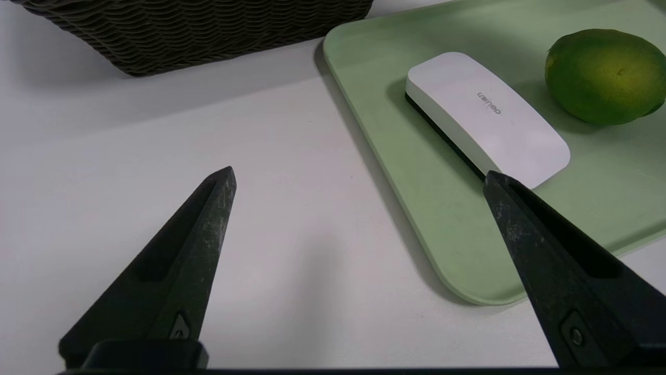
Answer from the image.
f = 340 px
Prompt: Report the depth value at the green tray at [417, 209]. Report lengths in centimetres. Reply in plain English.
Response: The green tray at [417, 209] has a depth from the camera of 23.6 cm.

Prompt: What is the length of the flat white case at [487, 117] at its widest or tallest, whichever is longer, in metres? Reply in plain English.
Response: Physically, the flat white case at [487, 117] is about 0.127 m in length.

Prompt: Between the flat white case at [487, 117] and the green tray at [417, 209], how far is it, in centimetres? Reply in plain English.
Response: Going straight from the green tray at [417, 209] to the flat white case at [487, 117] covers 8.2 cm.

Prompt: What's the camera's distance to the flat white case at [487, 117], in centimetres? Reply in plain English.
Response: The camera sees the flat white case at [487, 117] at a depth of 23.6 cm.

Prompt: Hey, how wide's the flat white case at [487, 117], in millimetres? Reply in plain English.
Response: Edge to edge, the flat white case at [487, 117] spans 62 mm.

